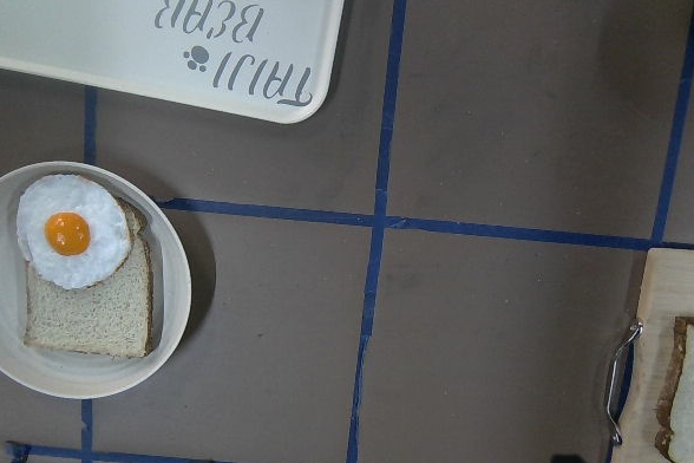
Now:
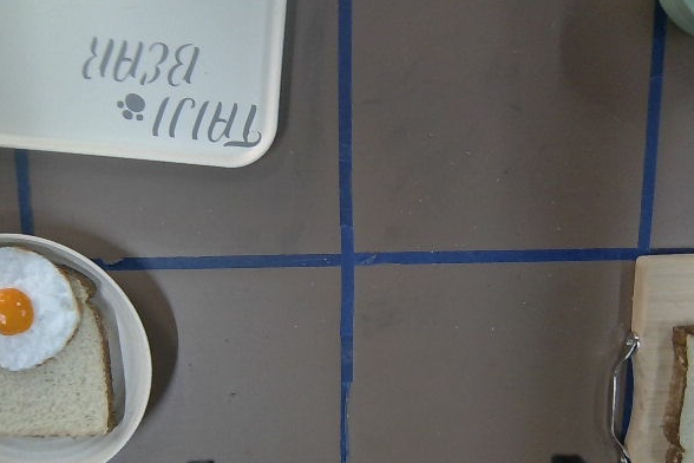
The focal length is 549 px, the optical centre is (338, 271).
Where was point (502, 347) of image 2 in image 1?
[513, 319]
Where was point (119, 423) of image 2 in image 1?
[155, 349]
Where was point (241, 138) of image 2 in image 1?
[293, 97]
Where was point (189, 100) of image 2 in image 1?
[249, 57]
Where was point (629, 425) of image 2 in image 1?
[624, 406]
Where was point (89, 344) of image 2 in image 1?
[136, 272]
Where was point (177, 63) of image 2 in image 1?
[242, 21]
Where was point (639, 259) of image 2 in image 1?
[650, 250]
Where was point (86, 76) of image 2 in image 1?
[158, 25]
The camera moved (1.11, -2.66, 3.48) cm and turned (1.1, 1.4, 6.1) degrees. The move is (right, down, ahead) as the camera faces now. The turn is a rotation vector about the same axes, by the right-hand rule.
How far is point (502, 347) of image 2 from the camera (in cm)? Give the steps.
In image 1: (513, 319)
Lens distortion: small
With the camera's turn undone = (513, 319) rotated by (-1.1, -1.4, -6.1) degrees = (503, 311)
Shift in y = 311 - 347 = -36 px
Pixels from centre = 311 - 271 = 40 px
Depth = (focal length * move down - pixels from centre * move ahead) / shift = (549 * (-2.66) - 40 * 3.48) / (-36) = (-1460.34 - 139.2) / (-36) = -1599.54 / (-36) = 44.4 cm
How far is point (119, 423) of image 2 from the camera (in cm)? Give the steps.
In image 1: (155, 349)
Lens distortion: small
With the camera's turn undone = (155, 349) rotated by (-1.1, -1.4, -6.1) degrees = (149, 380)
Shift in y = 380 - 423 = -43 px
Pixels from centre = 380 - 271 = 109 px
Depth = (focal length * move down - pixels from centre * move ahead) / shift = (549 * (-2.66) - 109 * 3.48) / (-43) = (-1460.34 - 379.32) / (-43) = -1839.66 / (-43) = 42.8 cm
